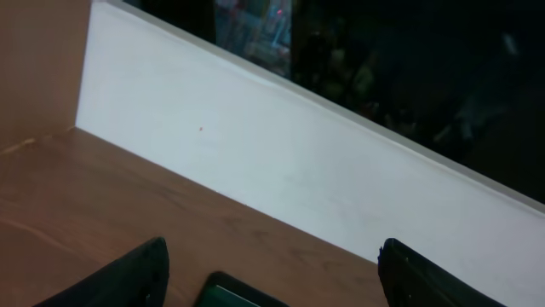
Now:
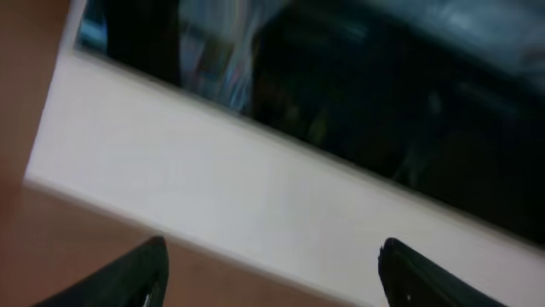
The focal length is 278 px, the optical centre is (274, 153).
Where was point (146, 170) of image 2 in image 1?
[182, 124]
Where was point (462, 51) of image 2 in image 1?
out of view
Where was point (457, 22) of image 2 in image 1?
out of view
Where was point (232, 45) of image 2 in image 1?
out of view
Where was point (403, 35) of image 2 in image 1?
out of view
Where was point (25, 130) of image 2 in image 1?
[71, 82]
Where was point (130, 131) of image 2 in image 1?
[166, 85]
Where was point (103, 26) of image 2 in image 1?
out of view
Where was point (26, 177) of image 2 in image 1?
[76, 125]
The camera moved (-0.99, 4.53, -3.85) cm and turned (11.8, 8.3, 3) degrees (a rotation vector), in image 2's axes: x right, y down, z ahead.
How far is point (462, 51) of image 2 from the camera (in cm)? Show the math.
Match in image 1: out of view, so can't triangulate
Estimated depth ≈ 74.9 cm
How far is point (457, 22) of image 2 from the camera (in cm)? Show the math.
Match in image 1: out of view, so can't triangulate
Estimated depth ≈ 73.2 cm
